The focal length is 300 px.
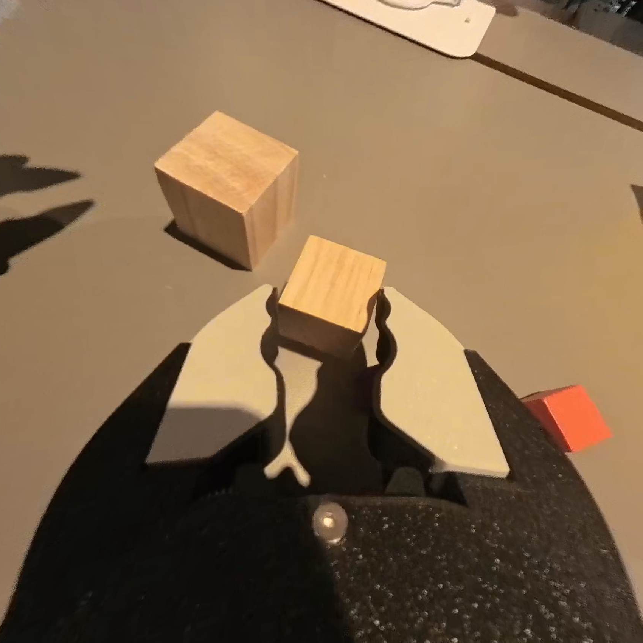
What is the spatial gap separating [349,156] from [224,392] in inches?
8.54

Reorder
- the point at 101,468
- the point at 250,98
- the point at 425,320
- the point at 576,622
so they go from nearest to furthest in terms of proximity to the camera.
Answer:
the point at 576,622 < the point at 101,468 < the point at 425,320 < the point at 250,98

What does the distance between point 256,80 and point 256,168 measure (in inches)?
6.52

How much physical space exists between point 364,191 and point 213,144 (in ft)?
0.363

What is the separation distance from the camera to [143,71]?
0.775 feet

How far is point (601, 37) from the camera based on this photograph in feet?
4.208

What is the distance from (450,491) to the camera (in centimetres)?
6.2

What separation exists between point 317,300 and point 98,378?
0.376 ft

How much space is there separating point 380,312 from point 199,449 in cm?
7.6

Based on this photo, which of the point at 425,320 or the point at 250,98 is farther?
the point at 250,98

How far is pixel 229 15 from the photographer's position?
280 millimetres

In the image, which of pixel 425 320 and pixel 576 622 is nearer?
pixel 576 622

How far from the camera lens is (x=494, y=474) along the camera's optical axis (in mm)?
60

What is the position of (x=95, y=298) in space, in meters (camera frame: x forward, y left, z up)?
(0.166, 0.120, 0.012)

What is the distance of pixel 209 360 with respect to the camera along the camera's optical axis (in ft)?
0.280

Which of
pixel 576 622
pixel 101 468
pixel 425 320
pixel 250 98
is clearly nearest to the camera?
pixel 576 622

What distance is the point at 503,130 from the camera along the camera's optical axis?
269 millimetres

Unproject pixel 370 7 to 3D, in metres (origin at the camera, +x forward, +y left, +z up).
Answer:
(0.314, -0.054, 0.340)

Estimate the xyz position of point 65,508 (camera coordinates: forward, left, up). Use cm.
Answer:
(5.6, 4.4, -3.2)

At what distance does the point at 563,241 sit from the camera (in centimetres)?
22.6

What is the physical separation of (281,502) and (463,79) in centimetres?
39.3

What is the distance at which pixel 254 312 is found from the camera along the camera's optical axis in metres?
0.104
